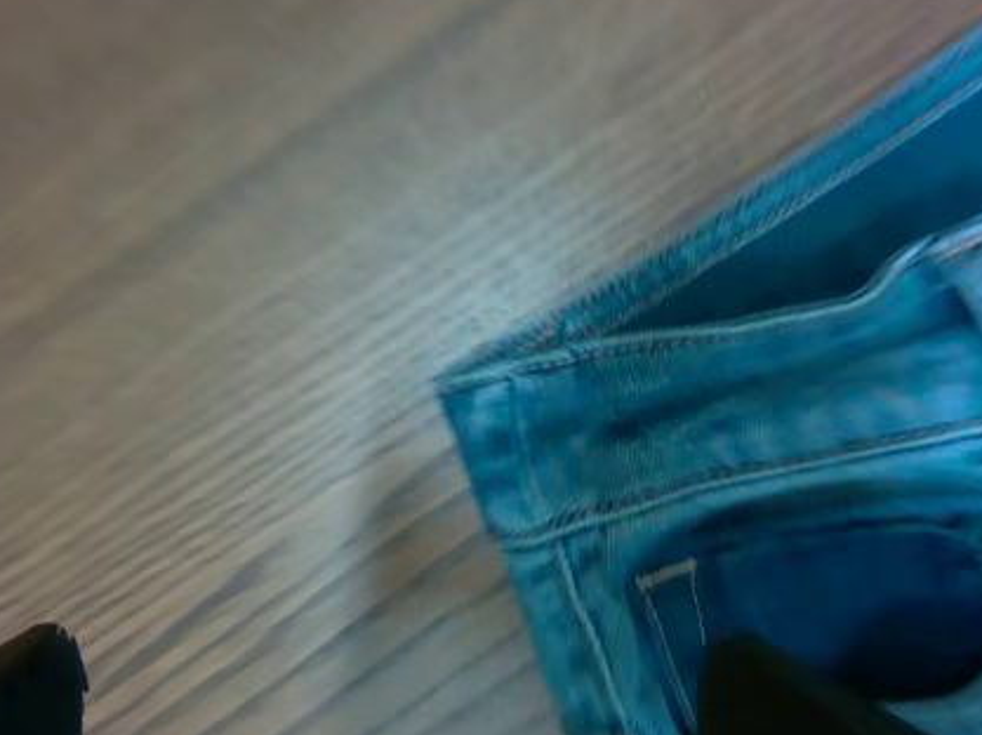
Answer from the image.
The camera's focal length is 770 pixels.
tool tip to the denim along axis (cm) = 6
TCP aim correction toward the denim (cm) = 8 right; 0 up
